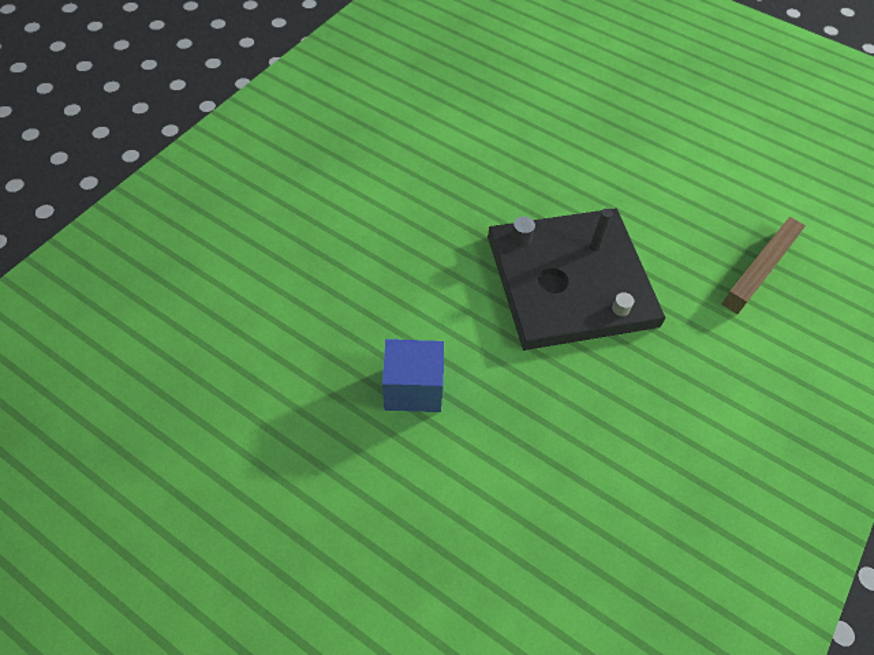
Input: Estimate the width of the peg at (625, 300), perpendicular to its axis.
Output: 1 cm
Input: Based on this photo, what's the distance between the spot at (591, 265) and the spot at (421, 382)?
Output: 13 cm
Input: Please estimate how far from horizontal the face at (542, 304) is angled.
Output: 0 deg
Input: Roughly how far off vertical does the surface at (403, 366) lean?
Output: 90 deg
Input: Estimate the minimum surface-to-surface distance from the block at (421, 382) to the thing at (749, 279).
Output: 17 cm
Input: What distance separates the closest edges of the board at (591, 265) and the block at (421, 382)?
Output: 5 cm
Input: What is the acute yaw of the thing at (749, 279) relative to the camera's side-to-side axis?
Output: 49 deg
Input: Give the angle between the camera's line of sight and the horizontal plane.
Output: 58 deg
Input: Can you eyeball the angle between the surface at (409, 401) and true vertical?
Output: 0 deg
